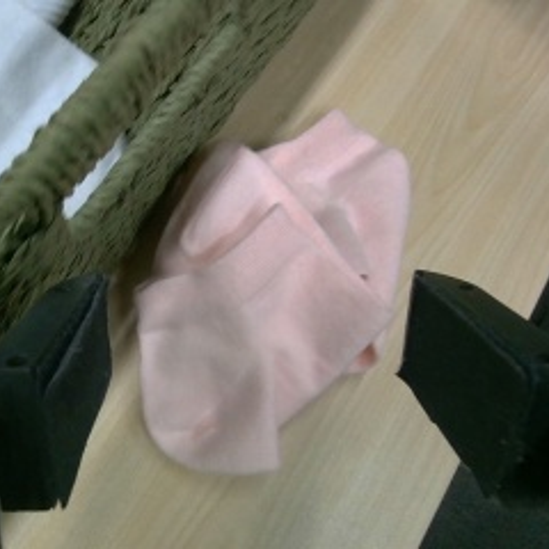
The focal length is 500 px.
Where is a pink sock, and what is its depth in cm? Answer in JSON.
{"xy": [266, 298], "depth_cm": 18.0}
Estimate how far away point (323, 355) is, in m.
0.19
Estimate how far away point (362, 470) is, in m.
0.20
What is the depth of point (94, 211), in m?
0.13
